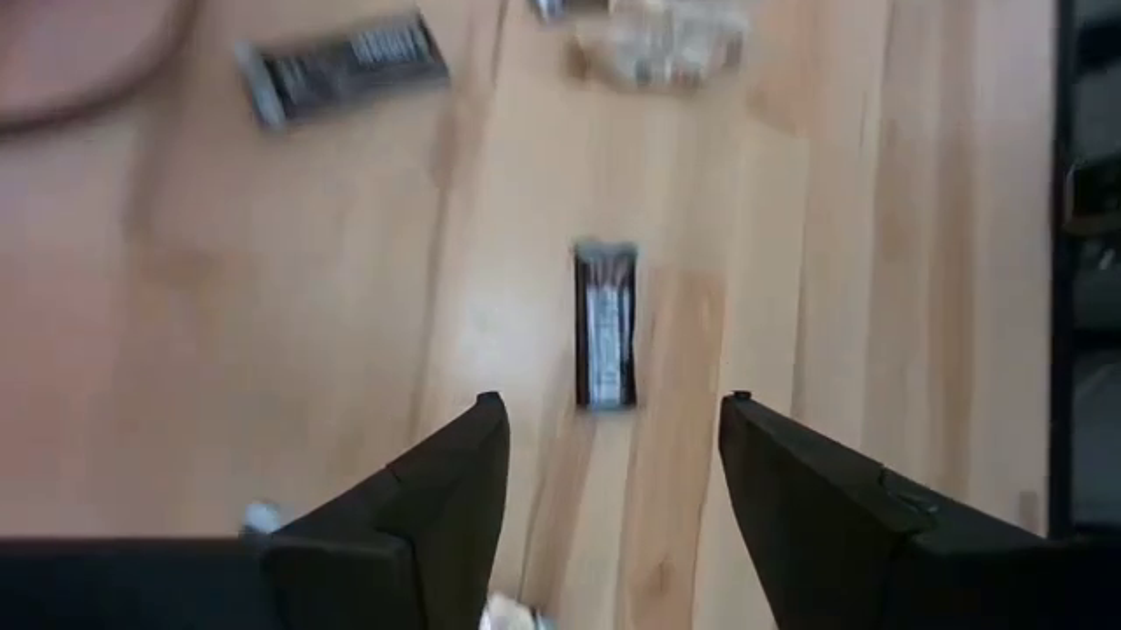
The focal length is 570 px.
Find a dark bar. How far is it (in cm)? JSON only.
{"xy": [606, 328], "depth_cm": 26.3}
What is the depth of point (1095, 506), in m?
0.347
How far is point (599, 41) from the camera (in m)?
0.265
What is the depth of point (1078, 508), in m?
0.344
